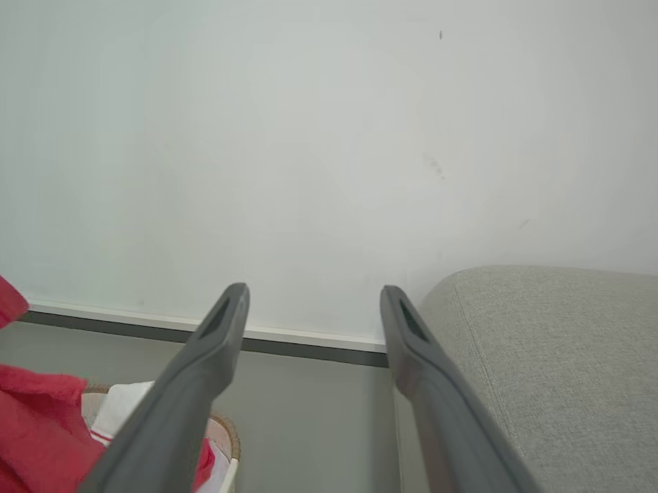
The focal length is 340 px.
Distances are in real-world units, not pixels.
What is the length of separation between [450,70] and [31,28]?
0.620 metres

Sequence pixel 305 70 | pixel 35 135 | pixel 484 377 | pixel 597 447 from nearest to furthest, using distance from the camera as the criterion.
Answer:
1. pixel 597 447
2. pixel 484 377
3. pixel 305 70
4. pixel 35 135

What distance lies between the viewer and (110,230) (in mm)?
631

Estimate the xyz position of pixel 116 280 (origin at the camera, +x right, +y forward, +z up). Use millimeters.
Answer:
(-455, 685, -71)

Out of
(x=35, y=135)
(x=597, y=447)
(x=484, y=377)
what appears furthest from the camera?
(x=35, y=135)

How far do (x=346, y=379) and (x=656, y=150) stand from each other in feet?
2.095

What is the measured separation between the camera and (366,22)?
452 mm

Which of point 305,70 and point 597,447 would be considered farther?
point 305,70

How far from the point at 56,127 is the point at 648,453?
2.720ft

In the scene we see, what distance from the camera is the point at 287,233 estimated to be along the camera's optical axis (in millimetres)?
599

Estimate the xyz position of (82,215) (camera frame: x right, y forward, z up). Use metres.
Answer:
(-0.476, 0.622, 0.061)

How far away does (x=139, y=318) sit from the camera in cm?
71.6

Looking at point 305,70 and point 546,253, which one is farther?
point 546,253

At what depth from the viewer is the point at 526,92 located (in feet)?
1.537

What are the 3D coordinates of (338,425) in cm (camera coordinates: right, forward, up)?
(1.6, 58.9, -33.0)

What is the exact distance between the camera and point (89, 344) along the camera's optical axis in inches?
28.34

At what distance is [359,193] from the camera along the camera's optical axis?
553mm

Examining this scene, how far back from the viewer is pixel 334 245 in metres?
0.600

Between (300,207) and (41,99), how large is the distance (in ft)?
1.514

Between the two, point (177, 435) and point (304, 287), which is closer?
point (177, 435)

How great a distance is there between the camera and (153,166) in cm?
56.6

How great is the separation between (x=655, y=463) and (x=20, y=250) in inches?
39.69

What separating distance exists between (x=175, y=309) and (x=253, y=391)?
0.247m
